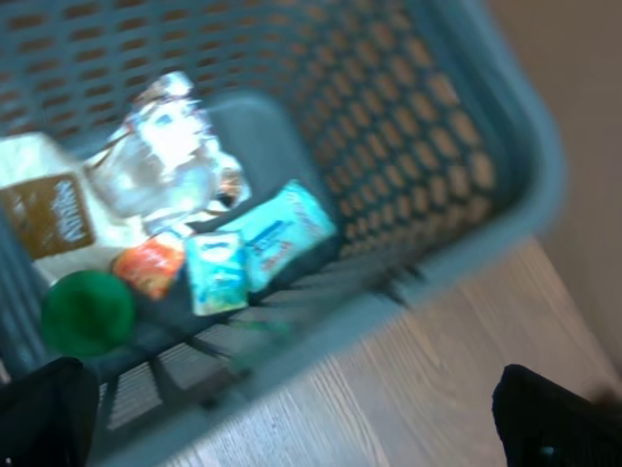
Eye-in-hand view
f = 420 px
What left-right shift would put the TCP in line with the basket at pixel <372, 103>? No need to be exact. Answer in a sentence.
The off-center distance of the basket from the gripper centerline is 72mm right.
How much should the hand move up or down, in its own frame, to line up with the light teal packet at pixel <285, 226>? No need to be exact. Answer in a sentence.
The up/down move of the end effector in its own frame that lines it up with the light teal packet at pixel <285, 226> is 118mm down.
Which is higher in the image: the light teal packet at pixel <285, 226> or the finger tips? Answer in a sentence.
The light teal packet at pixel <285, 226> is higher in the image.
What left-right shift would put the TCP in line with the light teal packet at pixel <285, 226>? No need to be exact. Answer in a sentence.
The off-center distance of the light teal packet at pixel <285, 226> from the gripper centerline is 7mm left.
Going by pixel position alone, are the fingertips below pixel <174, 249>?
Yes.
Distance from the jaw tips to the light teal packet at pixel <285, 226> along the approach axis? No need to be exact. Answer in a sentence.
For the fingertips to be even with the light teal packet at pixel <285, 226>, the arm must advance 338mm.
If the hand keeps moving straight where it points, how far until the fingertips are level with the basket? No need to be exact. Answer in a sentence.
Projected onto the approach axis, the distance from the fingertips to the basket comes to 321mm.
